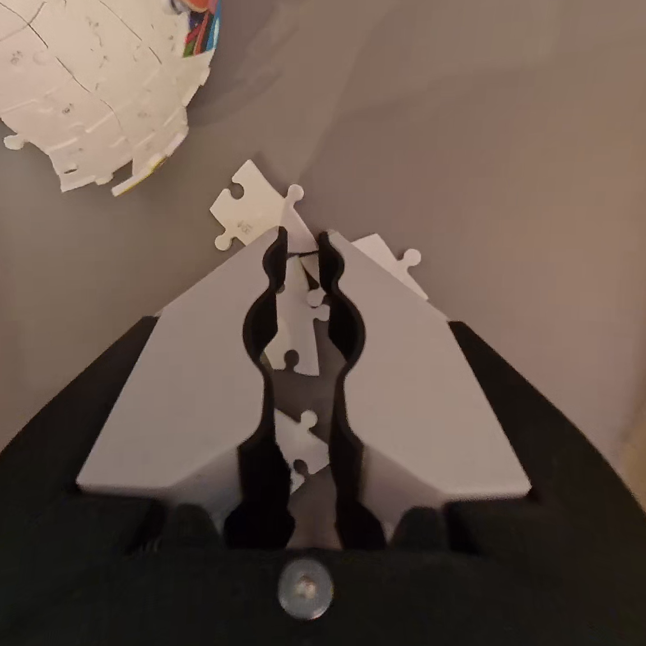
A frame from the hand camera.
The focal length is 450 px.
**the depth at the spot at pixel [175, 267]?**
16.3 cm

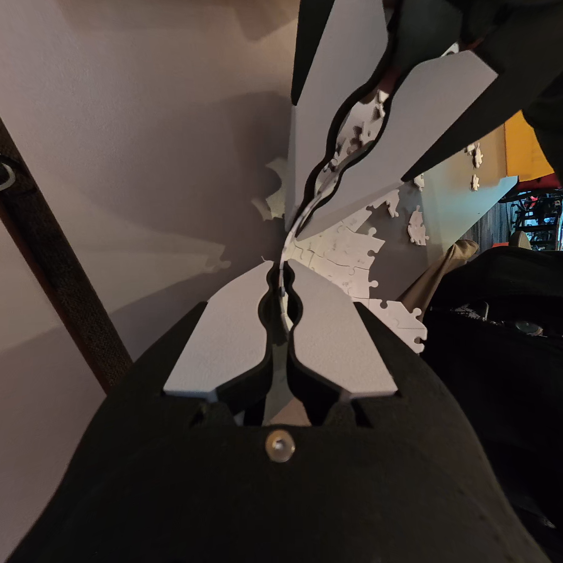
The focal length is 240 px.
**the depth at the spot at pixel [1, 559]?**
9.6 cm

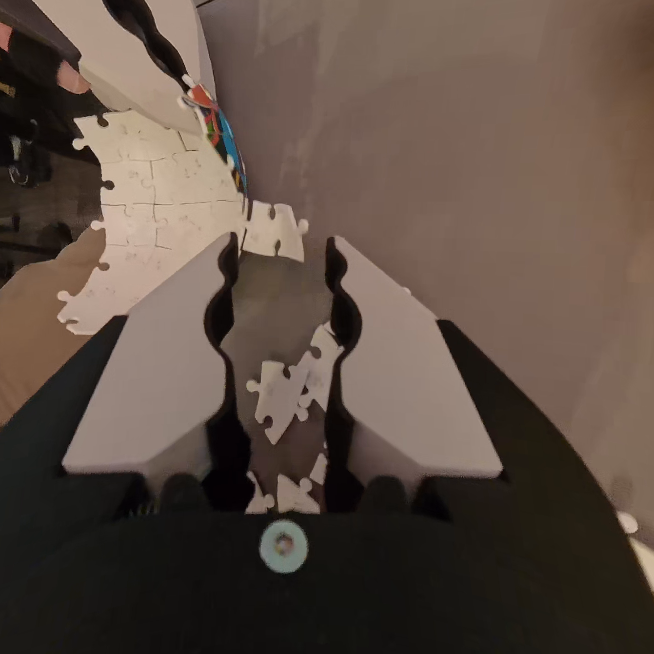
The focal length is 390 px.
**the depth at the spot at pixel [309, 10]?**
17.7 cm

